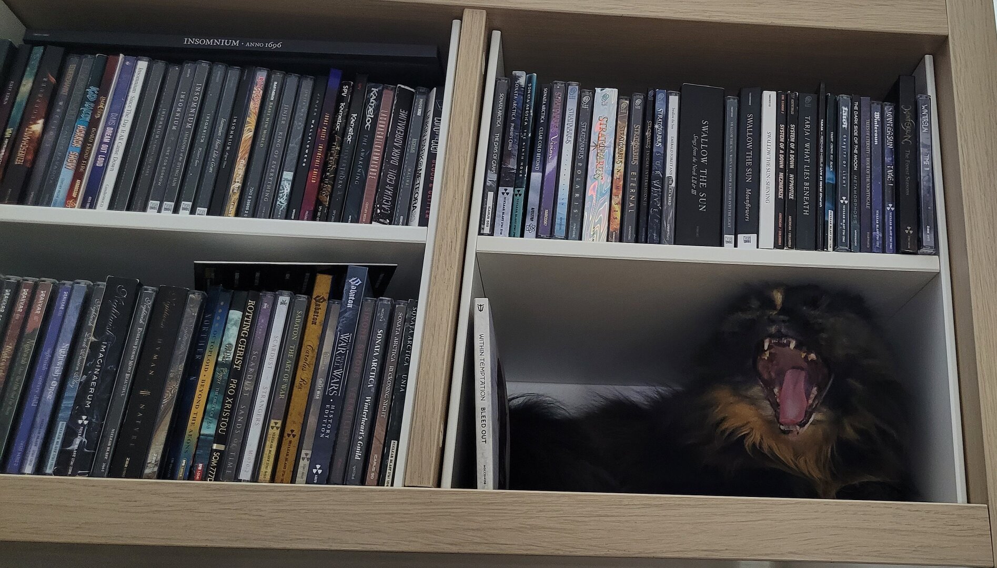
Longest side of the tall digipak case seen at (97,378) — how long? In cm, please. Reply in plain English.
About 14.3 cm, I think.
If I'm looking through this camera, how far away is the upper shelf seen at (709,256)? In cm, please. Reply in plain English.
Roughly 83.2 cm from the viewpoint.
What is the real-world size of the upper shelf seen at (709,256) at its longest? In cm, please. Reply in plain English.
around 34.1 cm
